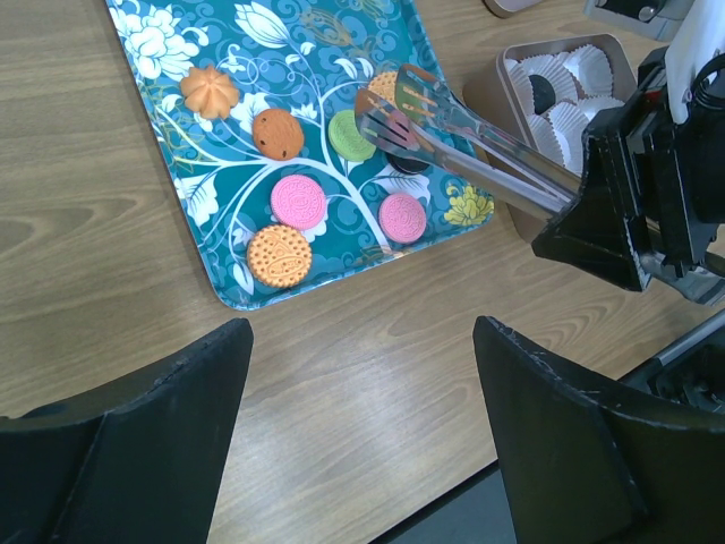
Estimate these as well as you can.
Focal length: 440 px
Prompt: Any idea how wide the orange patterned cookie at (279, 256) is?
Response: I'd put it at 4.8 centimetres.

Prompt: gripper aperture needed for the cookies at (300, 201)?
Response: Best guess: 4.4 centimetres.

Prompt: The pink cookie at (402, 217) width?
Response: About 4.4 centimetres, judging by the image.

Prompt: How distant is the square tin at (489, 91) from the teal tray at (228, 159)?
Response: The distance is about 25.3 centimetres.

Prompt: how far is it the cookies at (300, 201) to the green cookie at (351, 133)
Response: About 8.0 centimetres, straight-line.

